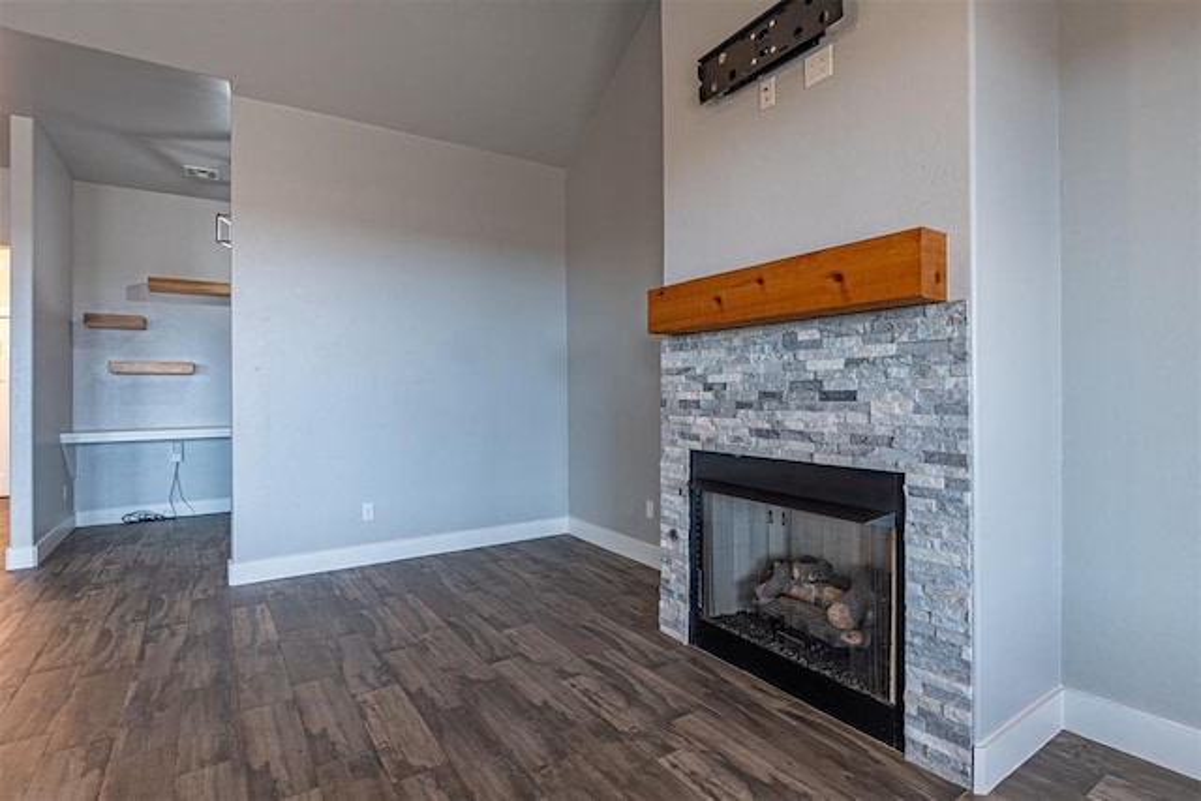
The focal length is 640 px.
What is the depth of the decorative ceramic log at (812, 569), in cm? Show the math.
Opposite edges: (791, 569), (833, 569)
Physical span ≈ 16.1 cm
Apparent span = 833 - 791 = 42 px
Depth = focal length * physical span / apparent span = 640 * 16.1 / 42 = 245.3 cm
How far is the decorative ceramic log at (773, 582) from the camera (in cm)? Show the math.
Opposite edges: (788, 562), (757, 604)
Physical span ≈ 21.3 cm
Apparent span = sqrt((788 - 757)^2 + (604 - 562)^2) = 52 px
Depth = focal length * physical span / apparent span = 640 * 21.3 / 52 = 262.2 cm
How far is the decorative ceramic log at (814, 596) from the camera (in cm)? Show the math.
Opposite edges: (789, 584), (839, 601)
Physical span ≈ 20.3 cm
Apparent span = sqrt((839 - 789)^2 + (601 - 584)^2) = 53 px
Depth = focal length * physical span / apparent span = 640 * 20.3 / 53 = 245.1 cm
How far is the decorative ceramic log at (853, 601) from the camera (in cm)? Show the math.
Opposite edges: (860, 569), (860, 630)
Physical span ≈ 21.3 cm
Apparent span = 630 - 569 = 61 px
Depth = focal length * physical span / apparent span = 640 * 21.3 / 61 = 223.5 cm
